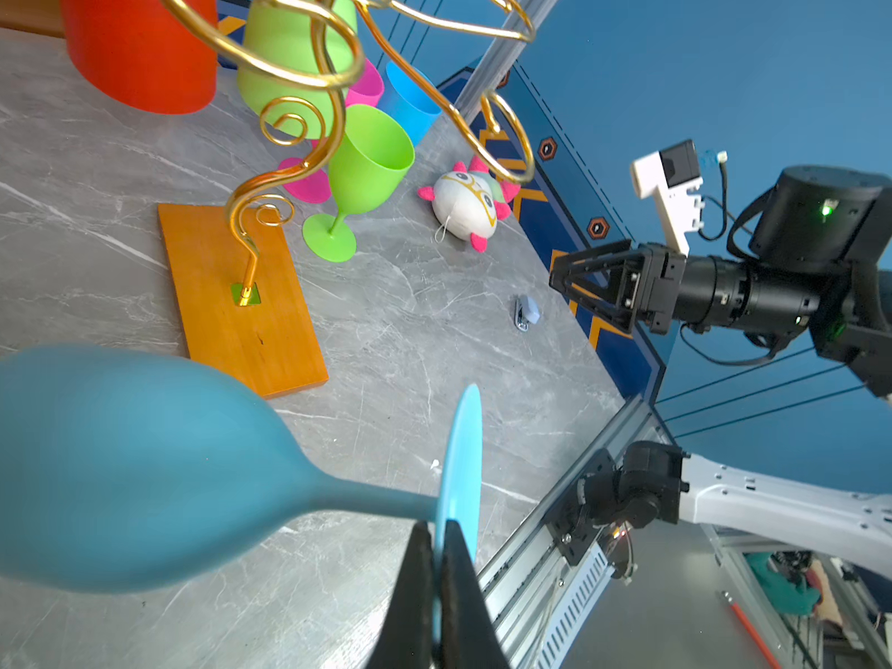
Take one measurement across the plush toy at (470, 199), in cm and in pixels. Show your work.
Physical size ≈ 12.2 cm
Edge pixels: (438, 178), (500, 220)
Apparent size = √((500 - 438)² + (220 - 178)²) = 75 px
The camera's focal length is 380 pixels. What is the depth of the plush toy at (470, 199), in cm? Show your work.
Depth = focal length · physical size / apparent size = 380 · 12.2 / 75 = 61.8 cm
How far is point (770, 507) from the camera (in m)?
0.405
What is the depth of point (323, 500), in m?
0.099
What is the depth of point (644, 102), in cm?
67.2
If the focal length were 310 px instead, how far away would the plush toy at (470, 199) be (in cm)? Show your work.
Depth = focal length · physical size / apparent size = 310 · 12.2 / 75 = 50.4 cm
